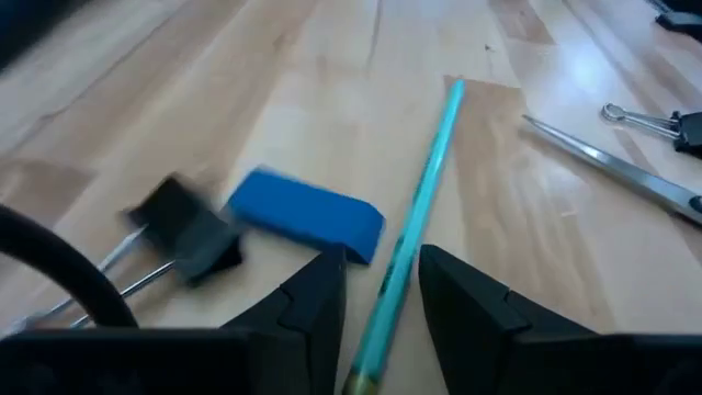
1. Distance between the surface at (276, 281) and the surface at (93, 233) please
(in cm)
About 5.6 cm, straight-line.
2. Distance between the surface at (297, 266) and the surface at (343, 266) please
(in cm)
About 1.6 cm, straight-line.
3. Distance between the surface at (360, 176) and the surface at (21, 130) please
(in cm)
About 11.8 cm, straight-line.
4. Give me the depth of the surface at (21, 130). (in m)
Around 0.121 m.
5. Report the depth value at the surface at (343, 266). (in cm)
9.2 cm, roughly.
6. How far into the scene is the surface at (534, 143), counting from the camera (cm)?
About 14.4 cm.
